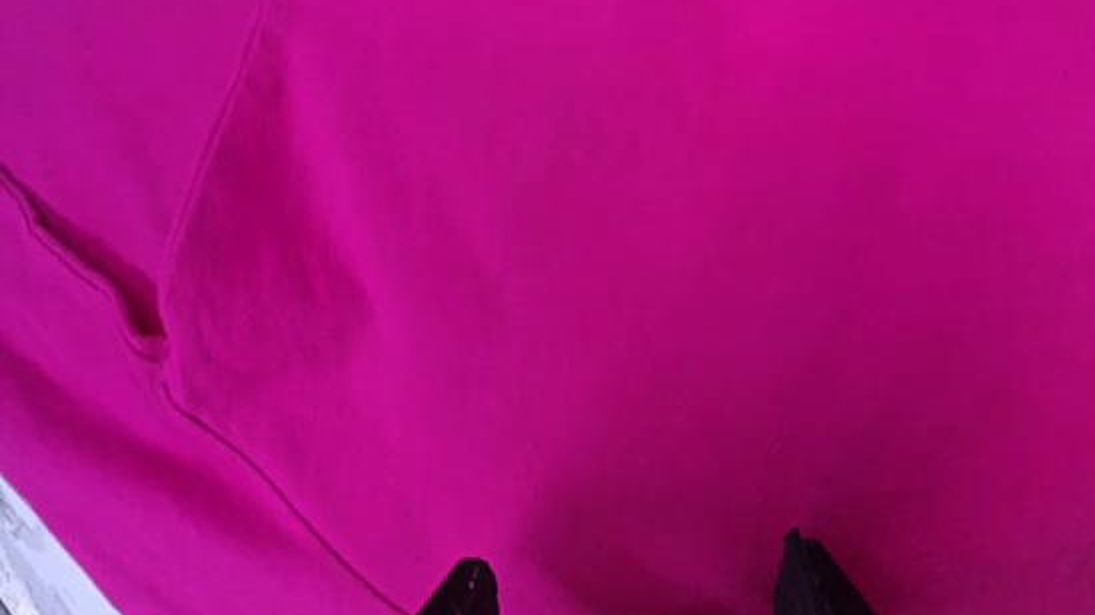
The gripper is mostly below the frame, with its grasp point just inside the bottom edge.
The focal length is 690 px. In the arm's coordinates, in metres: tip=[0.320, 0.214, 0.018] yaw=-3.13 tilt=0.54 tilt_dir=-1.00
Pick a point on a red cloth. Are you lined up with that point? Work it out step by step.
Red cloth: pixel (716, 160)
Where the gripper would land: (645, 568)
Error right in the picture: about 0.012 m
Error up in the picture: about 0.063 m
Picture right, in the arm's axes = (cos(yaw), sin(yaw)) = (cos(-3.13), sin(-3.13)) = (-1.000, -0.012)
Picture up, in the arm's axes = (-sin(yaw), cos(yaw)) = (0.012, -1.000)
Move = error right * picture right + error up * picture up = 0.012 * (-1.000, -0.012) + 0.063 * (0.012, -1.000) = (-0.011, -0.063) m
Goal = tip + move = (0.320, 0.214) + (-0.011, -0.063) = (0.309, 0.151) m
Distance to move = sqrt((-0.011)^2 + (-0.063)^2) = 0.064 m
Lined up (within 0.02 m)? 0.064 >= 0.02, so no
